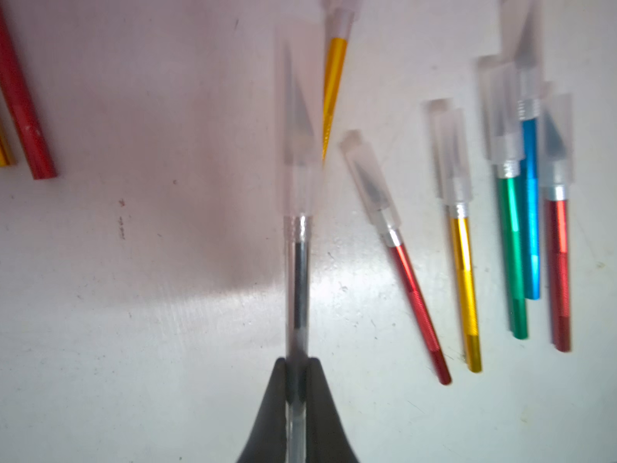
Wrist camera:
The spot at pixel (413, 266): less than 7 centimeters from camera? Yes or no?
no
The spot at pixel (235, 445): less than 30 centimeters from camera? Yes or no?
yes
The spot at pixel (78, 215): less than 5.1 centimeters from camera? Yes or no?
no
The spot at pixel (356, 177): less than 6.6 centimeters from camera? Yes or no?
no
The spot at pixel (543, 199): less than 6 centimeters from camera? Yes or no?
no
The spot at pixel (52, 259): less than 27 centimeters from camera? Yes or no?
yes
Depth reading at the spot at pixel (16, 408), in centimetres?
12.8
